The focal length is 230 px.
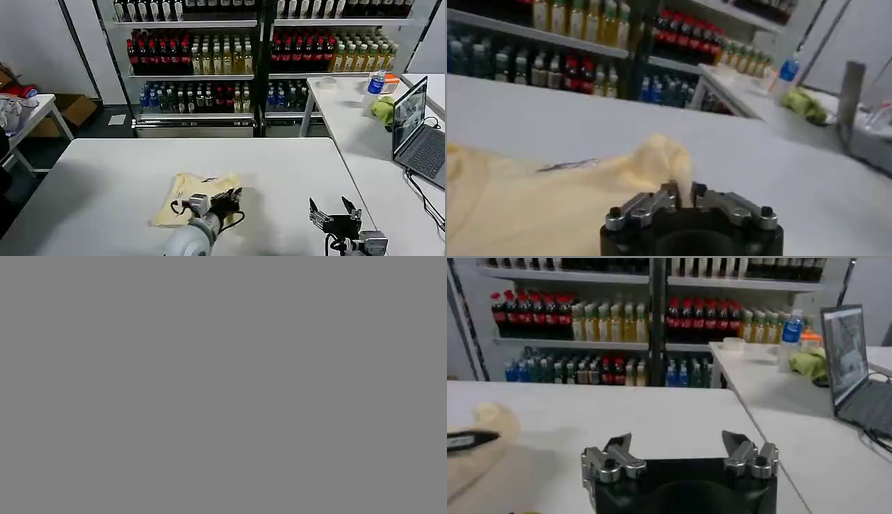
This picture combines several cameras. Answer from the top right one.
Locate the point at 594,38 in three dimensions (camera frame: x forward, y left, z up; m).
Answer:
(1.118, 0.369, 0.449)

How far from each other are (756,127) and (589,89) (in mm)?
914

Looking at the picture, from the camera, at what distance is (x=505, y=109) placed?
0.357 metres

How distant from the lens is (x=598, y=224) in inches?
9.39

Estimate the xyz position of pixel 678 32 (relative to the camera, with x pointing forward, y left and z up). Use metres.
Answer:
(1.252, -0.047, 0.540)

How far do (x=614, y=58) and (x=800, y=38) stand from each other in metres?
1.167

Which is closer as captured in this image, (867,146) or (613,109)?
(613,109)

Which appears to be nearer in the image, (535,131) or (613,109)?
(535,131)

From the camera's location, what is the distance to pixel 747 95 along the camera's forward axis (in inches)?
37.01

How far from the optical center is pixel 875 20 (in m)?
2.051

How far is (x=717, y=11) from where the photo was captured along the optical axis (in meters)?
1.526

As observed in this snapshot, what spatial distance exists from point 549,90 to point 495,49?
0.907 meters

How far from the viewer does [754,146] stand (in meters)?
0.525

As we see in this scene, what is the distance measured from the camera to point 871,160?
67.5 centimetres

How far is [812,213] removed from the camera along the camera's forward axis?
1.236 feet

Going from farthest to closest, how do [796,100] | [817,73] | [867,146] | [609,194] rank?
[817,73] > [796,100] > [867,146] > [609,194]

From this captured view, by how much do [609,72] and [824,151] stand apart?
1083mm

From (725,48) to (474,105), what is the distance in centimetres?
129.6

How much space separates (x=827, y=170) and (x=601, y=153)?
0.521 meters

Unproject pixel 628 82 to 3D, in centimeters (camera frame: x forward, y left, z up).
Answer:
(120.9, 21.8, 25.6)

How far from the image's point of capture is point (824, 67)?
227.5 centimetres

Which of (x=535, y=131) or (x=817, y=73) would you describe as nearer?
(x=535, y=131)

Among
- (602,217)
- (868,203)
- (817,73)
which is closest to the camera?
(602,217)
